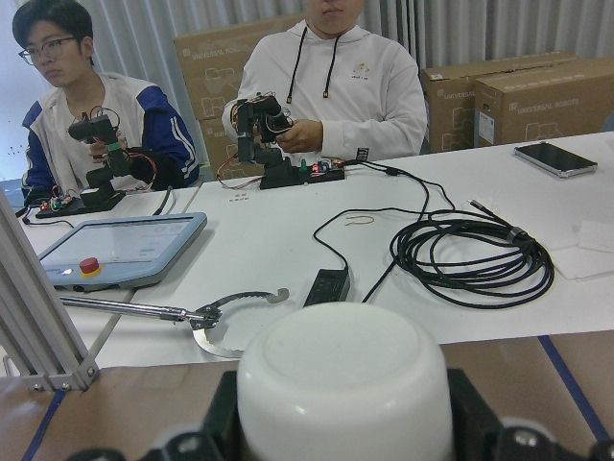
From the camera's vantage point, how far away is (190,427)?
0.398 metres

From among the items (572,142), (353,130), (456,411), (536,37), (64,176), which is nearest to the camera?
(456,411)

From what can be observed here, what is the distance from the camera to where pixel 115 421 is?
1.366 feet

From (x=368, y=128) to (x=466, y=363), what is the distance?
2.916ft

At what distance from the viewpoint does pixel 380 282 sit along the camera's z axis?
658 mm

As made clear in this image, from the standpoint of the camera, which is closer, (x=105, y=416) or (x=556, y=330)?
(x=105, y=416)

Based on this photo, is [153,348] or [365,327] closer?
[365,327]

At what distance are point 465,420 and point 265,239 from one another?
0.710 metres

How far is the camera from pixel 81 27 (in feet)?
4.053

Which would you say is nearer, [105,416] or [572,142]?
[105,416]

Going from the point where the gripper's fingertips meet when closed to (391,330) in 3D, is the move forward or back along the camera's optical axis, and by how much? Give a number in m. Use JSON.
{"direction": "back", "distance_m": 0.030}

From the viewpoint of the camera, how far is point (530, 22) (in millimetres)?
2920

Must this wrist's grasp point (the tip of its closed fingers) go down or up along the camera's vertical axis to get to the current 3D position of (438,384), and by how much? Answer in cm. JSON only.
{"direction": "up", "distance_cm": 1.8}

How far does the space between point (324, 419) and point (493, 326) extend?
509 mm

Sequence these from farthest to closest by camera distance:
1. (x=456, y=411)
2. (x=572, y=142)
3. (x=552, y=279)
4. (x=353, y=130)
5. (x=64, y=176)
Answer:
(x=64, y=176) → (x=353, y=130) → (x=572, y=142) → (x=552, y=279) → (x=456, y=411)

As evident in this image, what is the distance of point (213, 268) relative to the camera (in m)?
0.765

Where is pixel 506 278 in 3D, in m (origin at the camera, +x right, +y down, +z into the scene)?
(0.273, 0.066, 0.619)

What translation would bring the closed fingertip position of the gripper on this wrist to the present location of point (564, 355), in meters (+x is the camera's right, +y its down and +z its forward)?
(0.220, 0.056, 0.243)

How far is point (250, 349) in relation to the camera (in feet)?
0.420

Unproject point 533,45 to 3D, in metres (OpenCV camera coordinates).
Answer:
(1.510, -1.242, 2.985)

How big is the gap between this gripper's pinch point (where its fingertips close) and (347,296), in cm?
48.7

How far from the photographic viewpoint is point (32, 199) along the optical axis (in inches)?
55.18

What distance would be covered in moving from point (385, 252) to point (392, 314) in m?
0.599

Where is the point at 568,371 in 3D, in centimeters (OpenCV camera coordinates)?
(22.7, 12.3, 38.8)

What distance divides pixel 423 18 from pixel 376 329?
322.6cm

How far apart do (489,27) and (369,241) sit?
2.789 metres

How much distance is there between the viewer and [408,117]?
1258 millimetres
